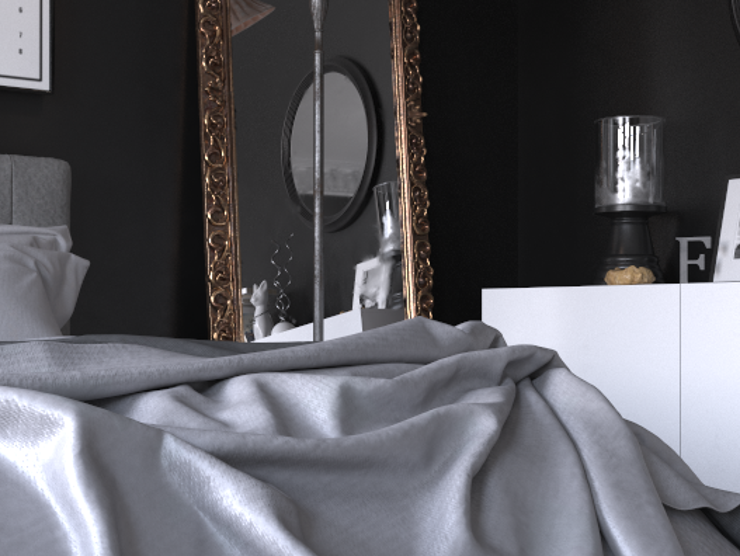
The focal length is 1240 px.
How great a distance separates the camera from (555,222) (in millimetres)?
5188

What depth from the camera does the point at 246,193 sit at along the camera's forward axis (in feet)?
14.7

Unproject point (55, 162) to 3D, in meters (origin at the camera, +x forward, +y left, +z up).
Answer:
(4.04, 1.02, 0.38)

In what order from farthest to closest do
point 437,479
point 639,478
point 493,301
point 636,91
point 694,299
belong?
point 636,91 → point 493,301 → point 694,299 → point 639,478 → point 437,479

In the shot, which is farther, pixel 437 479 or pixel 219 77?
pixel 219 77

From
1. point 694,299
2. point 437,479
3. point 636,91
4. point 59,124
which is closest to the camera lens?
point 437,479

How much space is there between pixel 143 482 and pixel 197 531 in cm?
9

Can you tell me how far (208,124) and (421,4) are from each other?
1.19 m

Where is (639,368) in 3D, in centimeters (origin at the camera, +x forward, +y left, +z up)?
(392, -85, -29)

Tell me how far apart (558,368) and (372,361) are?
298 millimetres

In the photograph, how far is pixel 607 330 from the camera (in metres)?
4.04

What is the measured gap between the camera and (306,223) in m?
4.61

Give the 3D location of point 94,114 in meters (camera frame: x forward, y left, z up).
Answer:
(4.27, 0.94, 0.56)

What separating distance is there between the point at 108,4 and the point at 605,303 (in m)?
1.98

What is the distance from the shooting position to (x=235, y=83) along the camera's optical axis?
14.8 feet

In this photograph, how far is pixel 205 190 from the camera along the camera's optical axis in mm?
4381

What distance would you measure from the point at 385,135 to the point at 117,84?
1094 mm

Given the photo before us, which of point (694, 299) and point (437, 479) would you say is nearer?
point (437, 479)

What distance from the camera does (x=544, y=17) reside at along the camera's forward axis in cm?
527

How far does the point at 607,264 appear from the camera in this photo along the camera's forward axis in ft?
14.9

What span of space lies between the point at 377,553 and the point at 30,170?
9.04 ft

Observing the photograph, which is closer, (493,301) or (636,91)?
(493,301)

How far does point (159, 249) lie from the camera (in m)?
4.39
